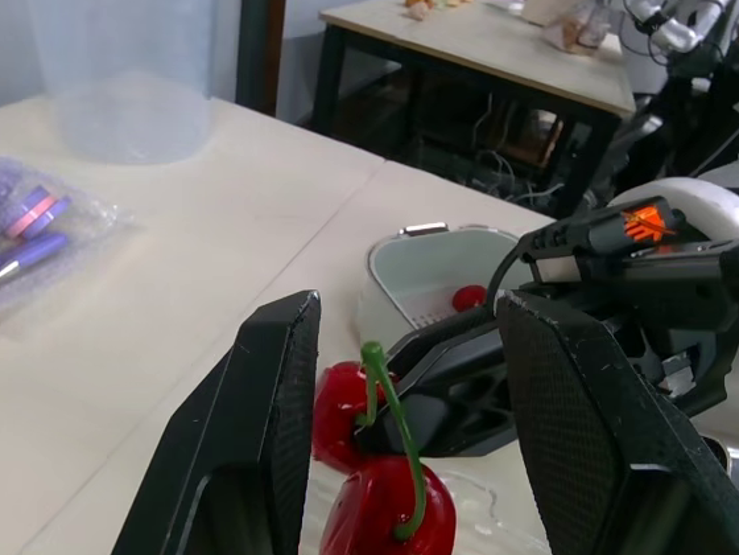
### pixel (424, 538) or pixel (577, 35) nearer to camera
pixel (424, 538)

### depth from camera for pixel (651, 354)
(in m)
0.128

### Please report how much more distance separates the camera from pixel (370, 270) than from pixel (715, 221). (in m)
0.216

